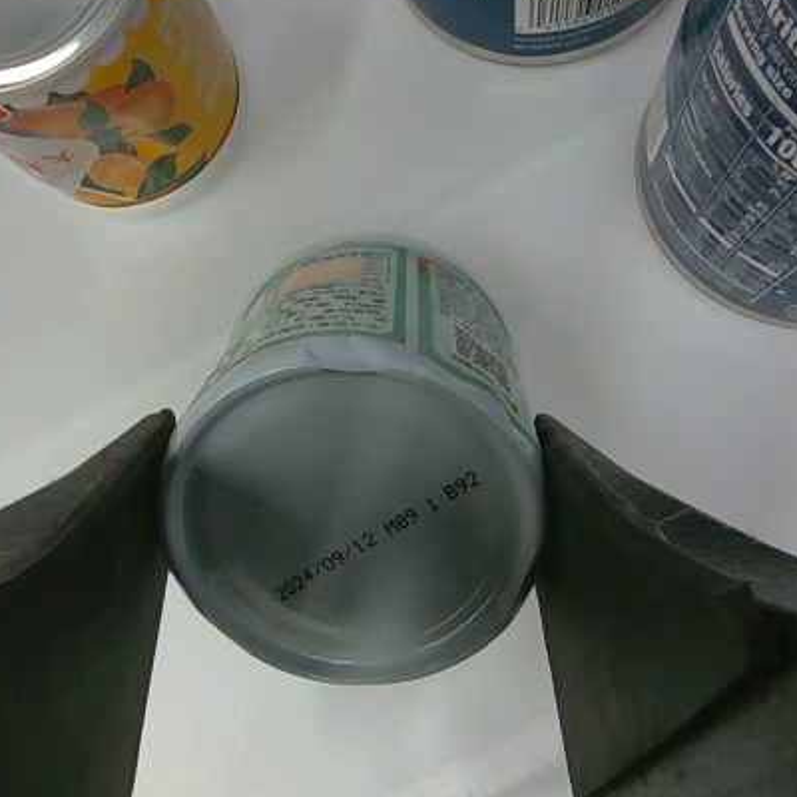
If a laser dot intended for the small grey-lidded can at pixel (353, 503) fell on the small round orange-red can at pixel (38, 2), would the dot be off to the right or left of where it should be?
left
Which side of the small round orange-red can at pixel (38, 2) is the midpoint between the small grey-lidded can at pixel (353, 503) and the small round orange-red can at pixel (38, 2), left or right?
right
